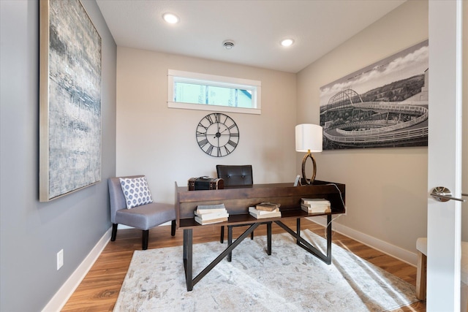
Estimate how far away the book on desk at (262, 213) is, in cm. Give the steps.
Endpoints: (248, 212), (280, 214)
Physical size ≈ 28.2 cm
Size in pixels = √((280 − 248)² + (214 − 212)²) = 32 px
Focal length ≈ 200 px
Depth = focal length × physical size / size in pixels = 200 × 28.2 / 32 = 176.2 cm
